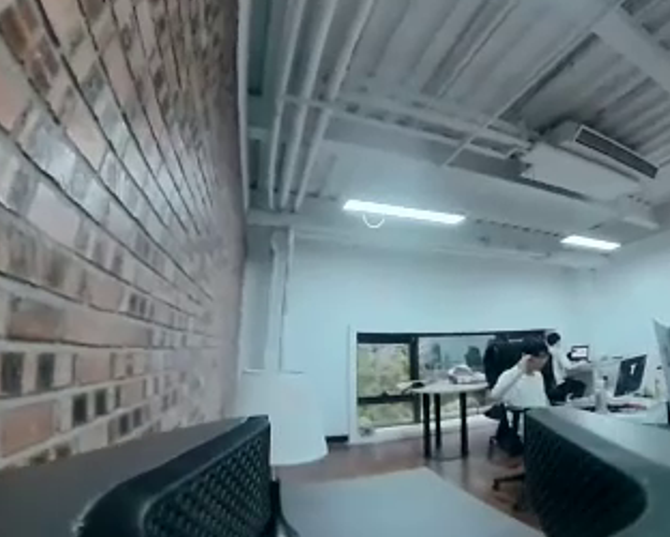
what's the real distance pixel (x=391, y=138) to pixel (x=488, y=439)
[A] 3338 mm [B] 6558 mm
A
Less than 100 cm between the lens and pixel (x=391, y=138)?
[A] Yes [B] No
B
